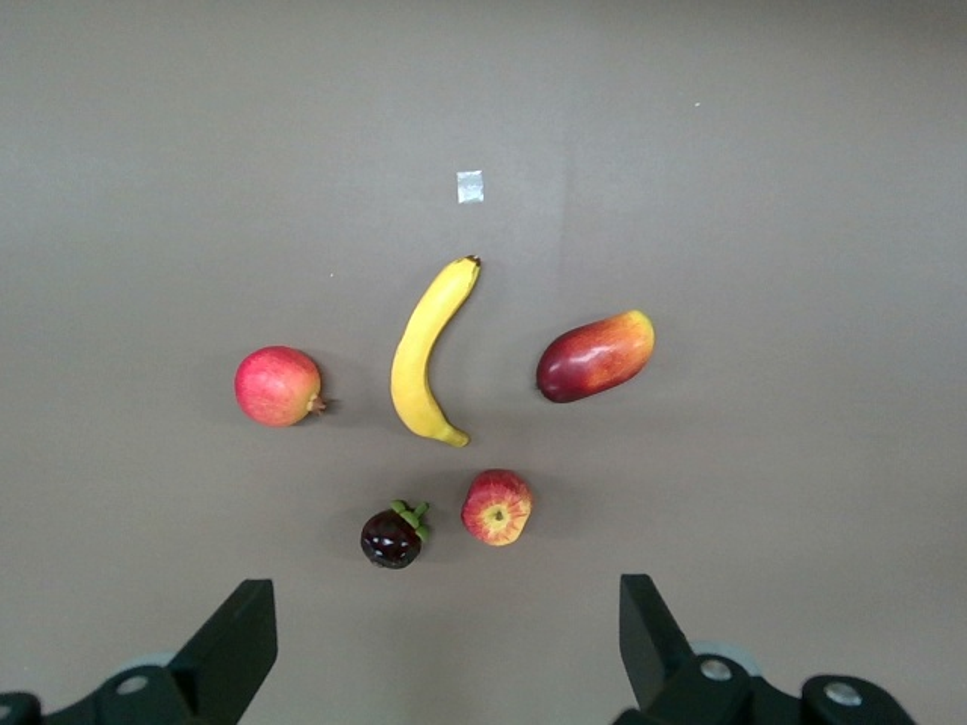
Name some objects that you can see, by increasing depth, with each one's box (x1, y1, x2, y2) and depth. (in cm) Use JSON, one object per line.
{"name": "red apple", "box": [536, 310, 654, 403], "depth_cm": 53.6}
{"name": "red apple", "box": [461, 470, 533, 545], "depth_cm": 55.6}
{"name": "yellow banana", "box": [390, 255, 480, 447], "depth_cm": 57.4}

